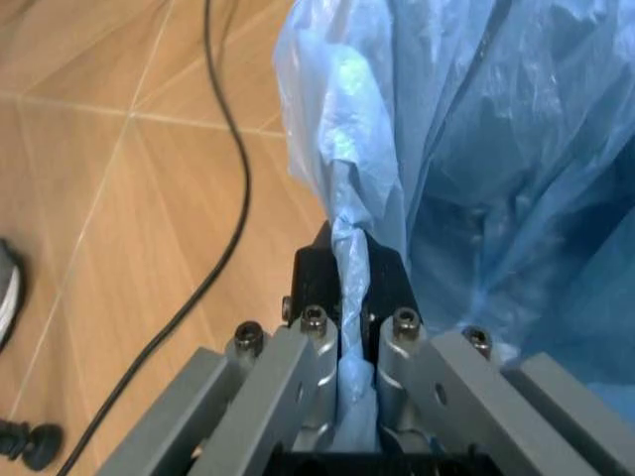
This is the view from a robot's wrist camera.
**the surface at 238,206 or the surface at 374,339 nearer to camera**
surface at 374,339

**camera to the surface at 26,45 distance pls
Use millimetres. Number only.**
510

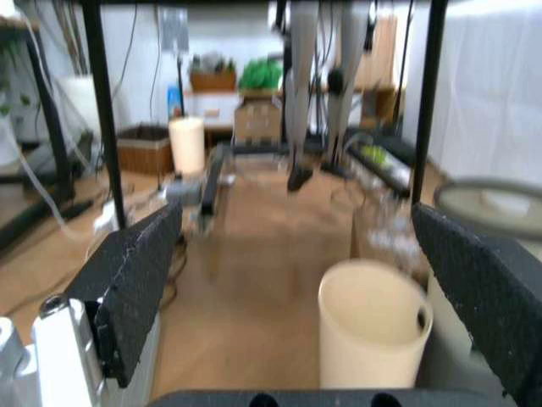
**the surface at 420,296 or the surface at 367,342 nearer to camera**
surface at 420,296

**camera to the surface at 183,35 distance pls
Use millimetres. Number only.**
1996

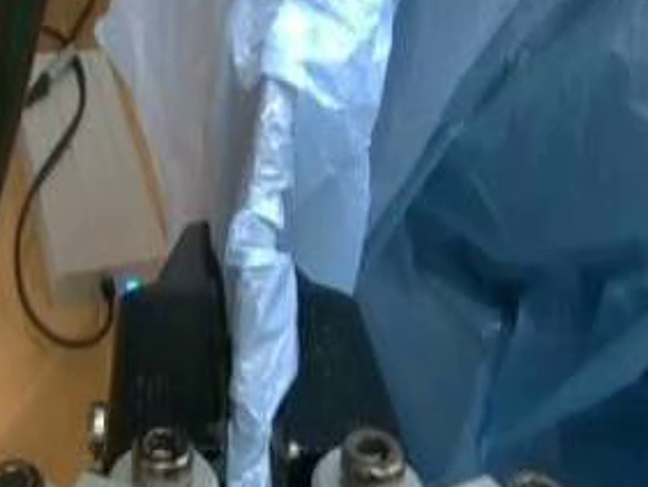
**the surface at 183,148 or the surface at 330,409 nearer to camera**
surface at 330,409

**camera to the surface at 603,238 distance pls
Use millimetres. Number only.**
207

